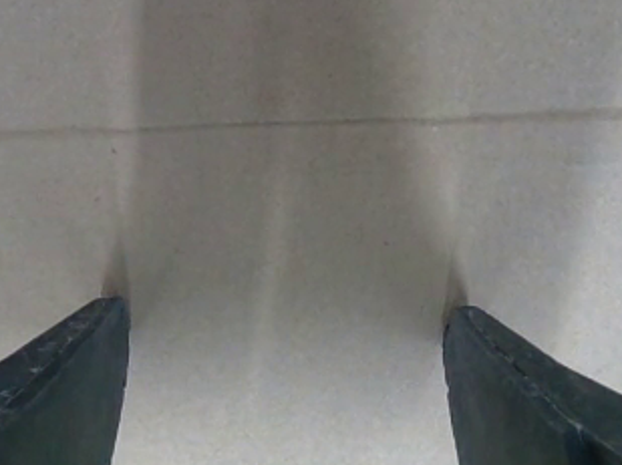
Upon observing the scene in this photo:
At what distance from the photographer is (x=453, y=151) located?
0.133 m

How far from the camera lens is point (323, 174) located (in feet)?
0.439

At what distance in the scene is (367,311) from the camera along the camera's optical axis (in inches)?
5.80

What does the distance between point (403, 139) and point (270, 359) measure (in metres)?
0.050

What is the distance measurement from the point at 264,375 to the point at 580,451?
8.0 centimetres

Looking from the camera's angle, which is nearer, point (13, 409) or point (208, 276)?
point (13, 409)

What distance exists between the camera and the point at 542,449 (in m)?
0.093

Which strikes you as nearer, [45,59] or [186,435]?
[45,59]

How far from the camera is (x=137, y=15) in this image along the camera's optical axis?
120 millimetres

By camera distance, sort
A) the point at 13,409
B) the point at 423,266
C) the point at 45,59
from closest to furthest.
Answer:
the point at 13,409, the point at 45,59, the point at 423,266

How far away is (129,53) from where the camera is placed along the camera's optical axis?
0.404ft

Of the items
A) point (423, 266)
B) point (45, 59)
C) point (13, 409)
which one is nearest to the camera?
point (13, 409)

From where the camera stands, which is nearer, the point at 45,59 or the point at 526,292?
the point at 45,59

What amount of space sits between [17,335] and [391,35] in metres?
0.088

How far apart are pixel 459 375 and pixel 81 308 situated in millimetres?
67

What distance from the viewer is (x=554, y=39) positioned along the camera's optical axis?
0.125 meters

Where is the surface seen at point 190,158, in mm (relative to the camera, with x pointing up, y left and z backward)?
(12, 20, -132)

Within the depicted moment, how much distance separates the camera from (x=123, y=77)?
0.410ft

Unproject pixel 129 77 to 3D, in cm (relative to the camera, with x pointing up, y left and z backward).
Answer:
(2.5, 2.9, -12.5)

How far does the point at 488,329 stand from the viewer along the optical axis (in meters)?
0.128

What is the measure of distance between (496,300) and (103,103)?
0.079 metres

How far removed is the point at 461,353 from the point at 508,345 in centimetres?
1.7

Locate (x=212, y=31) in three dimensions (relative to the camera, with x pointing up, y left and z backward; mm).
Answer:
(31, 15, -122)
